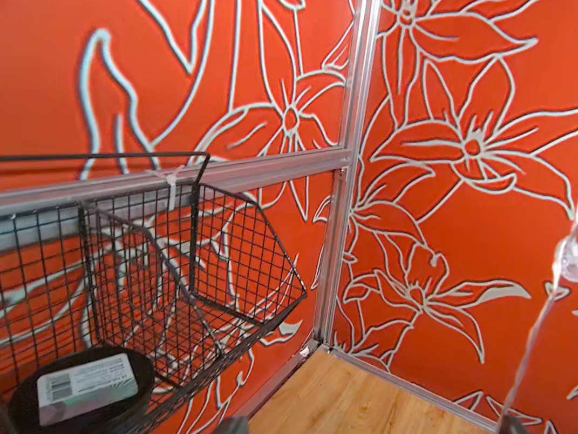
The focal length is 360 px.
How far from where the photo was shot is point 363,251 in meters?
0.77

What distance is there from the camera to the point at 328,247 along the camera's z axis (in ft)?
2.58

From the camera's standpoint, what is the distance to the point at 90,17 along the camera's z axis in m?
0.33

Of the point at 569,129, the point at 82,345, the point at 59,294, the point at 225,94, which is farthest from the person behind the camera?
the point at 569,129

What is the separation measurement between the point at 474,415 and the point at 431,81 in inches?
24.73

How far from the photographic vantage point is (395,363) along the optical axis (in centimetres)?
77.8

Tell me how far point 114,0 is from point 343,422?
0.61 metres

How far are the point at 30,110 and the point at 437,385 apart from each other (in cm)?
76.9

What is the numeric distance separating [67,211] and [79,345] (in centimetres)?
14.5

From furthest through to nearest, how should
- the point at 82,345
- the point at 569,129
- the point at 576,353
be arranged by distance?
the point at 576,353 > the point at 569,129 > the point at 82,345

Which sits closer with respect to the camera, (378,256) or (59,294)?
(59,294)

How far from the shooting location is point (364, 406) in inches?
25.23

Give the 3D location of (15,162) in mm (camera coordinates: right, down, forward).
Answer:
(-191, -36, 320)

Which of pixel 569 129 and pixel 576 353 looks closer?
pixel 569 129

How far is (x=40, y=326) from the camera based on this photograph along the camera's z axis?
1.206 ft

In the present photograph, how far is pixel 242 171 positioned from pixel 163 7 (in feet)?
0.55

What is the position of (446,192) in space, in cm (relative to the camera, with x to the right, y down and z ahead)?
(29.6, -4.3, 63.5)

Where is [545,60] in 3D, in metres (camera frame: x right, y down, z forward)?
(0.400, -0.232, 0.501)

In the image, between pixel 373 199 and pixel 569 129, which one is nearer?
pixel 569 129

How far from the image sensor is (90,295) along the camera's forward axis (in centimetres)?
39.5

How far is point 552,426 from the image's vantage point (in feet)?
1.97

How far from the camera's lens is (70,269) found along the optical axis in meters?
0.37

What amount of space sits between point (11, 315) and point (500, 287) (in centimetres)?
66.3
